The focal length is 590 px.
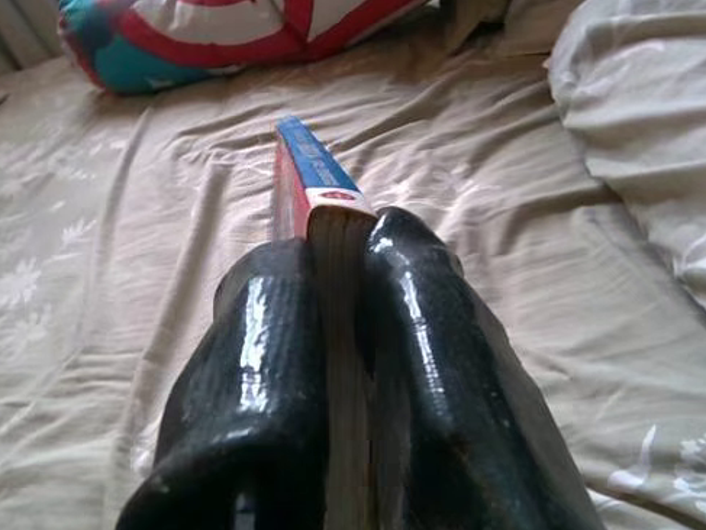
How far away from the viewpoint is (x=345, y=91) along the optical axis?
0.799 m

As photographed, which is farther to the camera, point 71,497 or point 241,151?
point 241,151

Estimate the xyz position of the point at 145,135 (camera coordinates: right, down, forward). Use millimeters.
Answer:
(-332, -207, 897)

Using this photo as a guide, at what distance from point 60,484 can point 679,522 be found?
0.407m

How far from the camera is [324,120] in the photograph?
759mm

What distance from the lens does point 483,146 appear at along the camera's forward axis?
609mm

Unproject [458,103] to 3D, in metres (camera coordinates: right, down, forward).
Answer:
(0.123, -0.192, 0.690)

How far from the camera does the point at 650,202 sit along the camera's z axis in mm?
423

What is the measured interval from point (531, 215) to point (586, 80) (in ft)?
0.419

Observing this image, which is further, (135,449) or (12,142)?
(12,142)

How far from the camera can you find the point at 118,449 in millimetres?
431

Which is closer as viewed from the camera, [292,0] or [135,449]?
[135,449]

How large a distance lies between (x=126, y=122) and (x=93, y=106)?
0.178 m

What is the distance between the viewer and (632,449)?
328 millimetres

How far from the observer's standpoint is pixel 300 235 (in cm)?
9.4

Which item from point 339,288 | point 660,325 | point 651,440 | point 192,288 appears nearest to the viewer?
point 339,288

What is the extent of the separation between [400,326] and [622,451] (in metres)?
0.314

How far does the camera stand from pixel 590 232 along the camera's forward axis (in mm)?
476

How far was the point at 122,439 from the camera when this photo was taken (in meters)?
0.438

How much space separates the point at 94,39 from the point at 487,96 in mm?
709

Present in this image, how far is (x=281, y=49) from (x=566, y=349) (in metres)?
0.685

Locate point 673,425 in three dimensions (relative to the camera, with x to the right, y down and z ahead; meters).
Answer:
(0.179, 0.090, 0.332)

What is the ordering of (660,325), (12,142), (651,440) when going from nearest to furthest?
(651,440) → (660,325) → (12,142)
